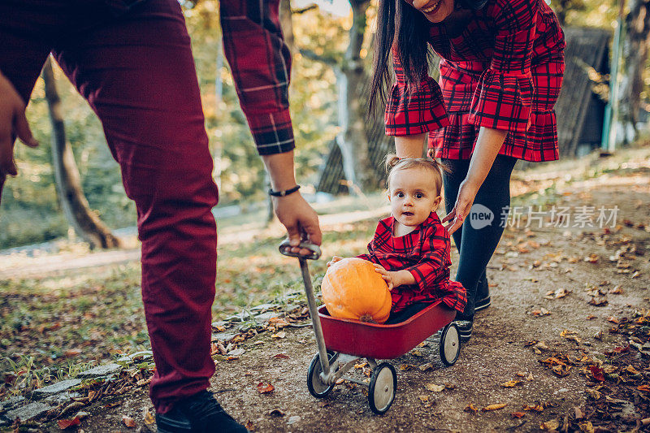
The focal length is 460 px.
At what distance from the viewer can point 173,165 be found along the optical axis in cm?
159

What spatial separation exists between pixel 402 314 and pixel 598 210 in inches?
187

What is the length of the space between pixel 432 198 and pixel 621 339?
151 cm

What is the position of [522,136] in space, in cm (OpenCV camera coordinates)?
(107, -43, 247)

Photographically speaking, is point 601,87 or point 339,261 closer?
point 339,261

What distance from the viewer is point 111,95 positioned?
1.57 metres

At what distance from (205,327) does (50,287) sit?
651 cm

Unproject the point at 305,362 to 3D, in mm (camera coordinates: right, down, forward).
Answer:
(-108, 825, 2580)

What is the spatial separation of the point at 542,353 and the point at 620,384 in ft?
1.29

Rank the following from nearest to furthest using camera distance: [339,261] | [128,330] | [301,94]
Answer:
[339,261] < [128,330] < [301,94]

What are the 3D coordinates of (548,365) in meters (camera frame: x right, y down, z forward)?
(1.18, 0.79, 2.42)

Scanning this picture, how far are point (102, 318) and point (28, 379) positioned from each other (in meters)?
2.57

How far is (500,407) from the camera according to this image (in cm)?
206

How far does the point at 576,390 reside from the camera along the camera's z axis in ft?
7.19

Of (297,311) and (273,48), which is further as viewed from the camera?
(297,311)

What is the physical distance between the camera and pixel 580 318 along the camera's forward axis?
3.01 meters

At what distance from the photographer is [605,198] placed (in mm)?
6535

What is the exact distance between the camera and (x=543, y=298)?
11.0 ft

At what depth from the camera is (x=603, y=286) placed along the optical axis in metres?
3.53

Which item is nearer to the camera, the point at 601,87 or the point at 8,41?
the point at 8,41

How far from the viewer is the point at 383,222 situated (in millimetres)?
2436

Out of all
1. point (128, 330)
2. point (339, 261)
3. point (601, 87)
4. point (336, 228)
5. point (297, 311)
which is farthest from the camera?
point (601, 87)

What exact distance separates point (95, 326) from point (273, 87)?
4397mm
